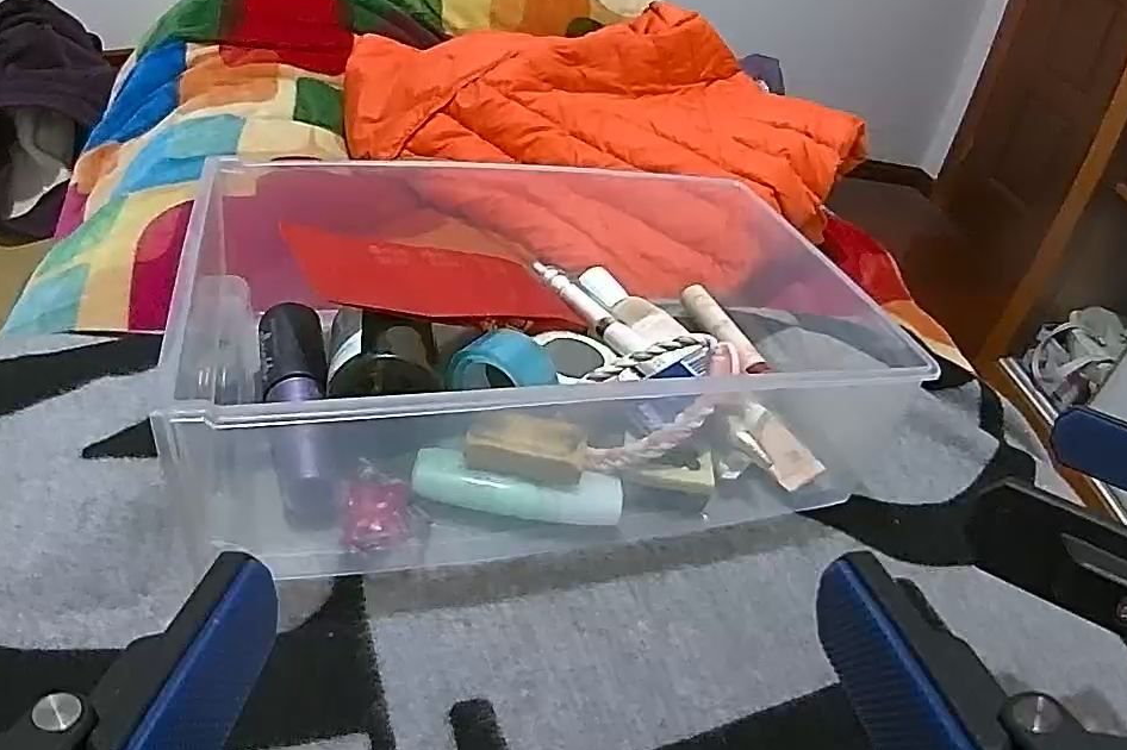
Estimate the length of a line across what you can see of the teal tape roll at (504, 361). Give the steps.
True size ≈ 3.7 cm
Edges: (448, 361), (548, 356)
Size in the image = √((548 − 448)² + (361 − 356)²) = 100 px
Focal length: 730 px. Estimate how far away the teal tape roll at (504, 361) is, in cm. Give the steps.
Distance from the camera = focal length × true size ÷ size in the image = 730 × 3.7 ÷ 100 = 27.0 cm
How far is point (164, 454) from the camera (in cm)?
16.1
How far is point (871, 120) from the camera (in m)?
2.21
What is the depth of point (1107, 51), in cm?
152.3
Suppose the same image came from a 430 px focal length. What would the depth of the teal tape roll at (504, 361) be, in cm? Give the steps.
Distance from the camera = focal length × true size ÷ size in the image = 430 × 3.7 ÷ 100 = 15.9 cm
